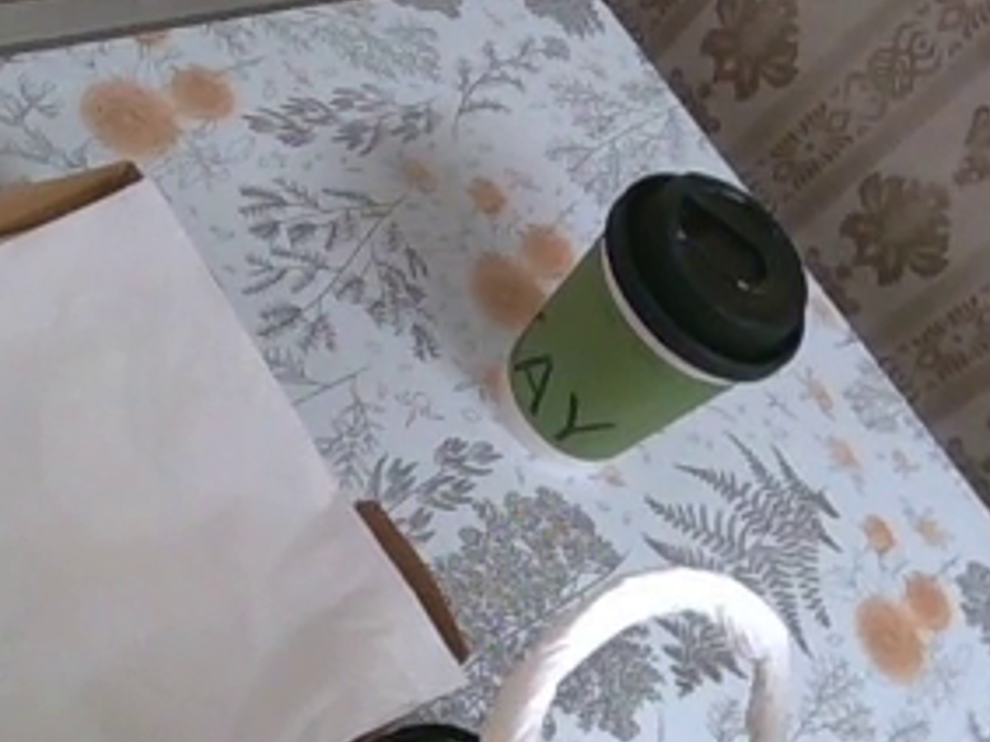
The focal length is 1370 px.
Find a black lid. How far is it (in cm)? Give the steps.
Pixel: (704, 271)
Edges: (627, 190), (793, 356)
Size in the image = sqrt((793 - 627)^2 + (356 - 190)^2) = 235 px
Real size: about 8.7 cm
Depth = focal length * real size / size in the image = 1370 * 8.7 / 235 = 50.7 cm
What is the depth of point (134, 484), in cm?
41.9
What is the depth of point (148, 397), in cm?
43.4
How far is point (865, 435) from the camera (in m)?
0.70
